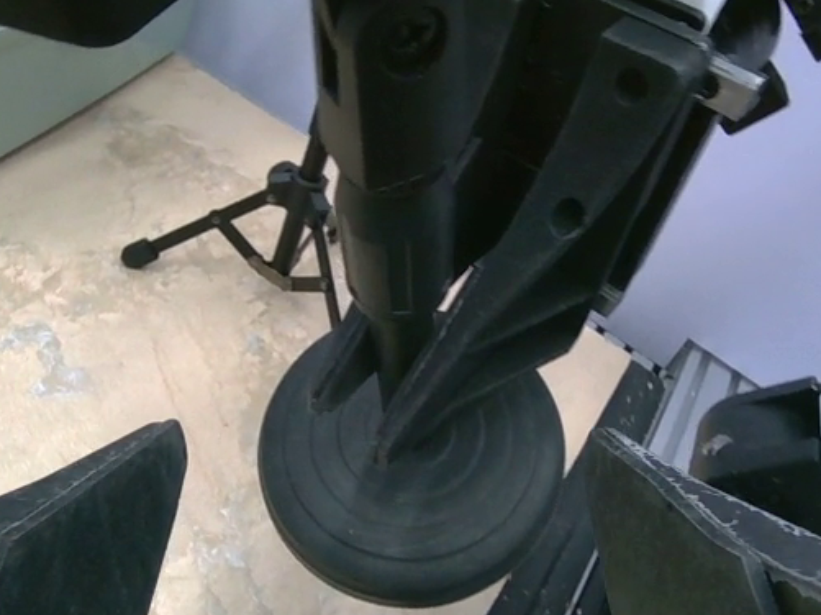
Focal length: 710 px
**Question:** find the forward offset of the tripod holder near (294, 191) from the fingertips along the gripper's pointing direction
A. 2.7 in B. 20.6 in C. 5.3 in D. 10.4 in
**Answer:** D. 10.4 in

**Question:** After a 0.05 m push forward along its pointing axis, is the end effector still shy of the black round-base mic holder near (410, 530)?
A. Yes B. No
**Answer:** B. No

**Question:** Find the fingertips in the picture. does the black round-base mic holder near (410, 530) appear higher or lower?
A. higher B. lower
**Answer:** B. lower

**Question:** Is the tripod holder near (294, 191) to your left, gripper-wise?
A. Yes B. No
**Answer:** A. Yes

